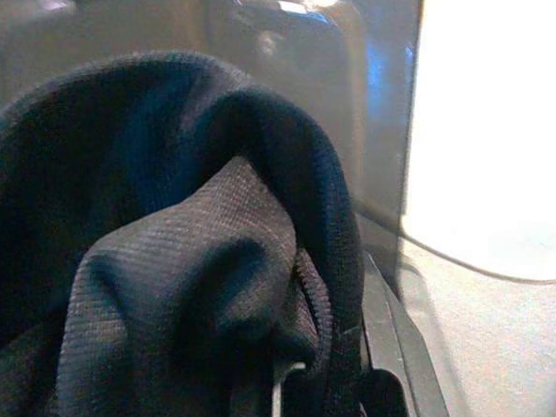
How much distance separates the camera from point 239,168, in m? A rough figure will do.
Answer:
0.07 m
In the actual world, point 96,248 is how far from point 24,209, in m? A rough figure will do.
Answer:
0.02 m
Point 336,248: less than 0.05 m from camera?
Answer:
no
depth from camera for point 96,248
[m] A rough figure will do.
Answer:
0.06 m
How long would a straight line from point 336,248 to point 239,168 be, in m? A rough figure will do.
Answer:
0.02 m
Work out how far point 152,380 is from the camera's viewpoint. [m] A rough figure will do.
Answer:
0.06 m
